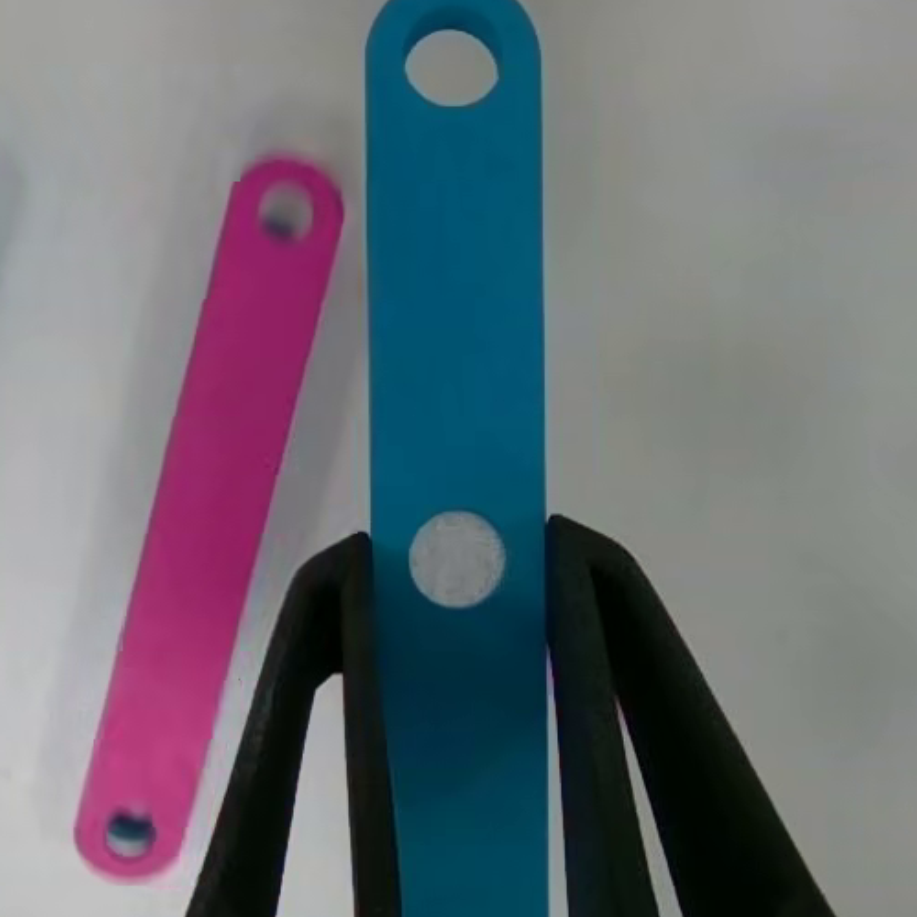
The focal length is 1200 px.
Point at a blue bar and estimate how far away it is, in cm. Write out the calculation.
Position in the image: (452, 316)
Endpoints: (375, 553), (544, 550)
Size in pixels = √((544 − 375)² + (553 − 550)²) = 169 px
Physical size ≈ 1.9 cm
Distance = focal length × physical size / size in pixels = 1200 × 1.9 / 169 = 13.5 cm
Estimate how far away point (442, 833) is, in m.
0.136
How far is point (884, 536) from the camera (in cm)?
23.5
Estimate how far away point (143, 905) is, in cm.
23.2
